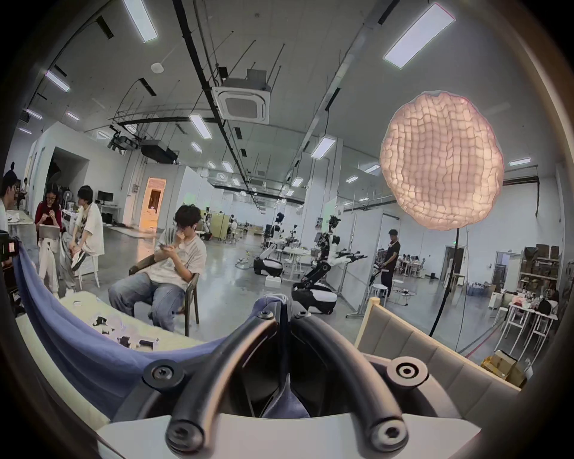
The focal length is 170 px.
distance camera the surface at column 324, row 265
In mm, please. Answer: Maybe 2547 mm.
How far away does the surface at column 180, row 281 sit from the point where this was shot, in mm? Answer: 1199 mm from the camera.
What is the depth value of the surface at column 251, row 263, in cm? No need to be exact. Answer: Roughly 474 cm from the viewpoint.
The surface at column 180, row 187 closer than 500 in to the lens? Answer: yep
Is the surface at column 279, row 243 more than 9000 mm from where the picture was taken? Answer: nope
